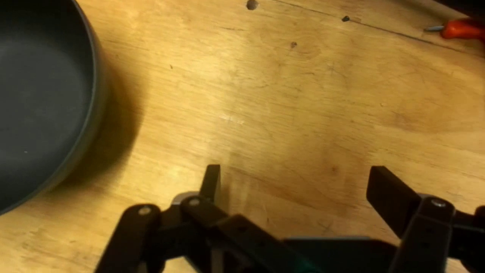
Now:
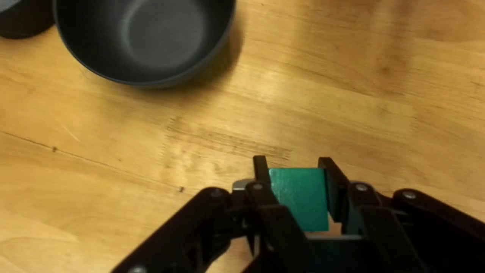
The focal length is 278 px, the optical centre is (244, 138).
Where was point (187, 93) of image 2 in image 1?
[57, 194]
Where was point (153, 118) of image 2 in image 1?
[7, 230]
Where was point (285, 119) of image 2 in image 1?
hidden
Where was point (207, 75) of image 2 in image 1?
[87, 169]
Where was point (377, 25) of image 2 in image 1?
[326, 105]
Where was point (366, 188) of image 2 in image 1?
on the gripper
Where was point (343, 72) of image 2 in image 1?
[276, 172]
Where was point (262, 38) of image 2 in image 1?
[167, 117]
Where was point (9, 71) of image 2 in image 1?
out of view
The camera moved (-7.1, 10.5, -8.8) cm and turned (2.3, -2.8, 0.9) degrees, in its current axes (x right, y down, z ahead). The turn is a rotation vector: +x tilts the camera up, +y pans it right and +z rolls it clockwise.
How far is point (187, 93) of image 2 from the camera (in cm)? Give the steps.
Match in image 1: (57, 194)
Lens distortion: small
Without the rotation = (57, 194) rotated by (-2.3, 2.8, -0.9) degrees = (76, 207)
Shift in y = 207 - 93 = 114 px
Pixels from centre = 207 - 138 = 69 px
Depth = (focal length * move down - pixels from centre * move ahead) / shift = (278 * 10.5 - 69 * (-8.8)) / 114 = (2919 - (-607.2)) / 114 = 3526.2 / 114 = 30.9 cm
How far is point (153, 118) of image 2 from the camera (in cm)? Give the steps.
Match in image 1: (7, 230)
Lens distortion: small
Without the rotation = (7, 230) rotated by (-2.3, 2.8, -0.9) degrees = (28, 242)
Shift in x = 28 - 153 = -125 px
Pixels from centre = 28 - 244 = -216 px
Depth = (focal length * move right - pixels from centre * move ahead) / shift = (278 * (-7.1) - (-216) * (-8.8)) / (-125) = (-1973.8 - 1900.8) / (-125) = -3874.6 / (-125) = 31.0 cm
